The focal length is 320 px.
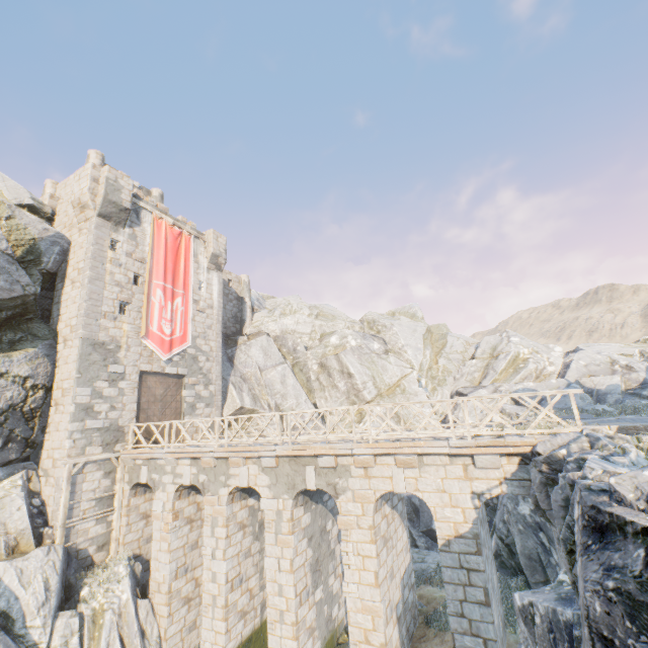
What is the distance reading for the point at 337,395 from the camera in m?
28.4

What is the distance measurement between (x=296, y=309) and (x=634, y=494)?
31.5 meters

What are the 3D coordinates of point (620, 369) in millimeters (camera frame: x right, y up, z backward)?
(23180, -3527, -25359)

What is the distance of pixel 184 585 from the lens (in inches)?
540

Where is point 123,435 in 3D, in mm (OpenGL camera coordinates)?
(-9935, -5530, -16016)

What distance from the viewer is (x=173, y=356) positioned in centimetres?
1947

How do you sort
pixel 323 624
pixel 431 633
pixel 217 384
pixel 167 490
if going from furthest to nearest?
pixel 217 384
pixel 167 490
pixel 323 624
pixel 431 633

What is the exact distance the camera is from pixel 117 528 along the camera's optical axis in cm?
1488

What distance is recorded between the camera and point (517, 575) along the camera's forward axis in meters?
13.8

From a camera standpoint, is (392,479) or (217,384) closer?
(392,479)

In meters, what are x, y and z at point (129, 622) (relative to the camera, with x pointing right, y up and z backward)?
(-7.36, -11.25, -12.23)

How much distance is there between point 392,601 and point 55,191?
3314 cm

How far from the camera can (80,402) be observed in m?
14.6

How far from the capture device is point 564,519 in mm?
5090

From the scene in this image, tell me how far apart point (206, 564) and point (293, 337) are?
21.0 metres

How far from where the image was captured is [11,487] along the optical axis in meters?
13.0

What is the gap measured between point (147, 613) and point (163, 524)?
10.0 ft

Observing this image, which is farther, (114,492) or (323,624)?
(114,492)

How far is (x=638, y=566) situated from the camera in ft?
7.94

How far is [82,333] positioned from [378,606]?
53.0 feet

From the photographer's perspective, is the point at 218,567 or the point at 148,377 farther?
the point at 148,377

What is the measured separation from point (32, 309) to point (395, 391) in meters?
24.8

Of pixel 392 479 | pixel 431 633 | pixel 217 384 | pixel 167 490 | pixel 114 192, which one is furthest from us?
pixel 217 384
